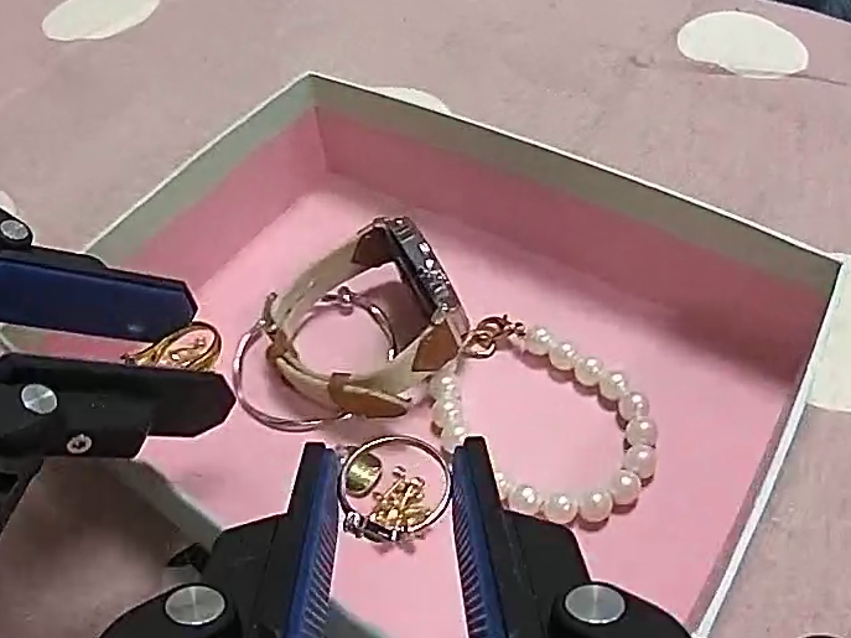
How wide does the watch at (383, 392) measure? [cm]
I'd say 5.6 centimetres.
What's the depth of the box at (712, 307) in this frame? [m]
Approximately 0.229 metres.
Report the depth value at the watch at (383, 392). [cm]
Close to 21.8 centimetres.
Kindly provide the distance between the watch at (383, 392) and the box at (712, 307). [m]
Approximately 0.108 metres.
